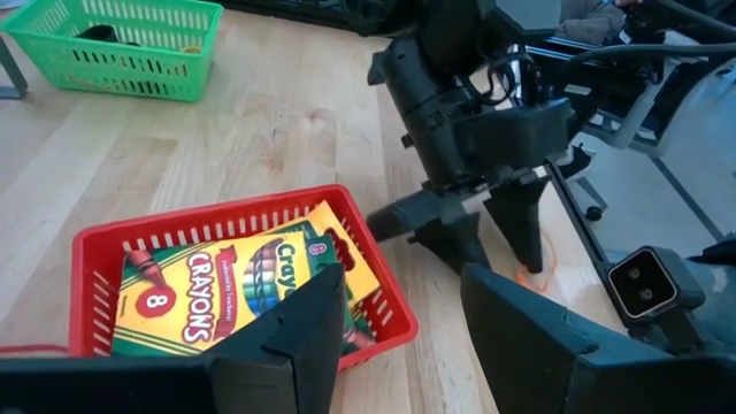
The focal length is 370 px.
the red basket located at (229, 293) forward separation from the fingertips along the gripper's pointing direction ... 0.07 meters
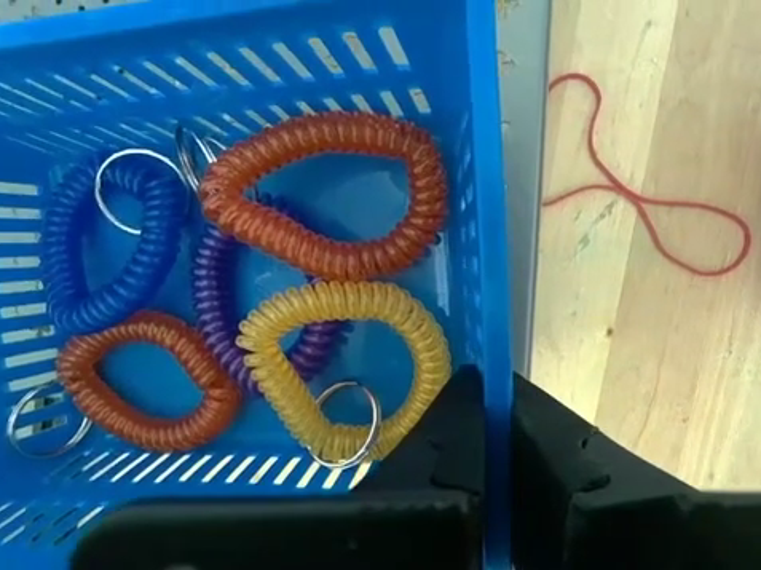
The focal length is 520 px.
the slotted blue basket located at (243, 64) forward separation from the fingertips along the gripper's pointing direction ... 0.05 meters
